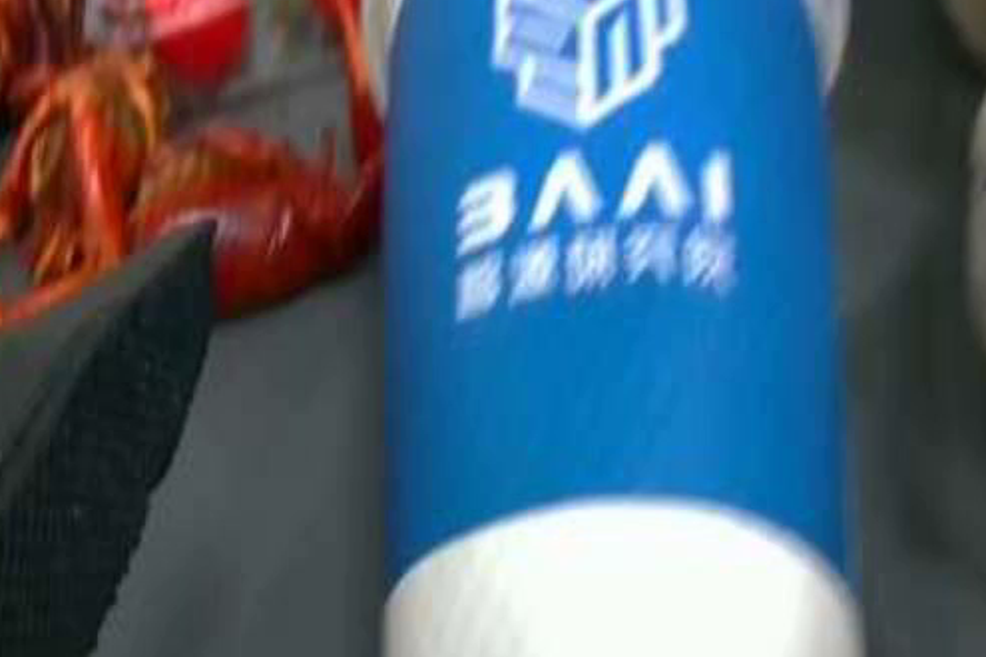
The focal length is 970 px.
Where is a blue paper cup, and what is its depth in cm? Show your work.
Pixel: (604, 10)
Edge pixels: (387, 310), (831, 301)
Span in the image = sqrt((831 - 387)^2 + (310 - 301)^2) = 444 px
Physical span: about 6.0 cm
Depth = focal length * physical span / span in the image = 970 * 6.0 / 444 = 13.1 cm
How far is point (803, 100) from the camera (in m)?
0.143
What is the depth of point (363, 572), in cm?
17.2
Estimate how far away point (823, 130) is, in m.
0.150
